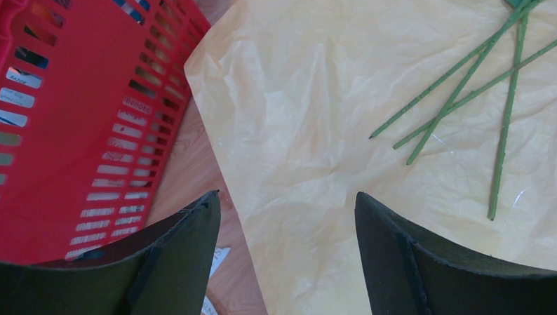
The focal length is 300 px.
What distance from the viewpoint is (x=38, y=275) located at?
42 mm

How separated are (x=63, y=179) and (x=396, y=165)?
0.317m

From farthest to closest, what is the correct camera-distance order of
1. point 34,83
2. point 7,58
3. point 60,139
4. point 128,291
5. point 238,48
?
point 238,48 → point 60,139 → point 34,83 → point 7,58 → point 128,291

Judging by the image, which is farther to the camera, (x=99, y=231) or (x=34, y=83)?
(x=99, y=231)

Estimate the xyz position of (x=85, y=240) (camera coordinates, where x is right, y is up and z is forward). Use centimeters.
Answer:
(-20.1, -8.7, 32.0)

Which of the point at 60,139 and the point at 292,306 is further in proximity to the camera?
the point at 292,306

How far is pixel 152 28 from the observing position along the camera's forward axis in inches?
12.52

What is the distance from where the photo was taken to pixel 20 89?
224 millimetres

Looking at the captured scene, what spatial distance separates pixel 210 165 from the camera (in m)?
0.389

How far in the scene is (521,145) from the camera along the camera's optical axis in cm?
27.3

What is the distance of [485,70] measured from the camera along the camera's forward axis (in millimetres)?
293

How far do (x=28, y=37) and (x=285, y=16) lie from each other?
0.787 ft

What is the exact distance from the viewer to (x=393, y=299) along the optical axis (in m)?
0.092

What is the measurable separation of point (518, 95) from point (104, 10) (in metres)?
0.383

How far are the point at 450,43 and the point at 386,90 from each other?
81 millimetres

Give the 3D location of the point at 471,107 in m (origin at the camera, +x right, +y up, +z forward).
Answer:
(0.192, 0.050, 0.292)

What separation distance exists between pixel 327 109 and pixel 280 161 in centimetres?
7.8

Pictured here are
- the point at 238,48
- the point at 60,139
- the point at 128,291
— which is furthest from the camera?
the point at 238,48

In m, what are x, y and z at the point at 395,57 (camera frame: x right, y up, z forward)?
(0.128, 0.110, 0.326)

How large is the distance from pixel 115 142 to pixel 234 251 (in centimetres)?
17.8

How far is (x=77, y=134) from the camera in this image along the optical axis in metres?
0.275

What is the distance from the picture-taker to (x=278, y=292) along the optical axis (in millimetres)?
326
